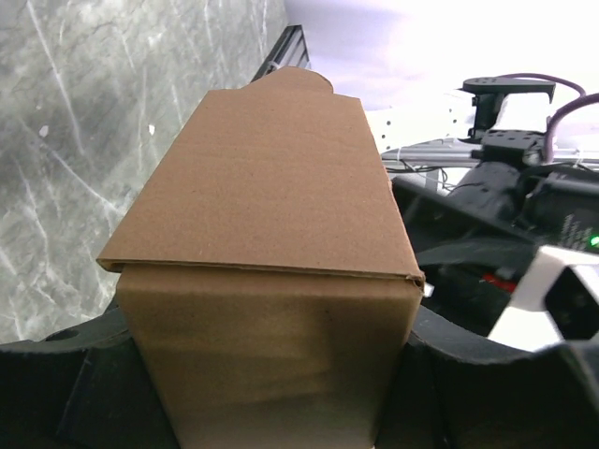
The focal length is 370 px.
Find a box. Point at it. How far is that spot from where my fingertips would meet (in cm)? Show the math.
Where the fingertips would meet: pixel (283, 270), depth ~ 14.9 cm
Box: pixel (269, 289), depth ~ 6.5 cm
Forward = object depth - fingertip depth = 6.5 - 14.9 = -8.4 cm
Right of the fingertips ~ 0.1 cm
Down from the fingertips ~ -0.7 cm
Distance = sqrt(forward**2 + right**2 + down**2) = sqrt((-8.4)**2 + 0.1**2 + (-0.7)**2) = 8.4 cm
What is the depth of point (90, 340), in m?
0.07
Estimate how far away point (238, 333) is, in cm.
6.9
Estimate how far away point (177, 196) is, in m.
0.08
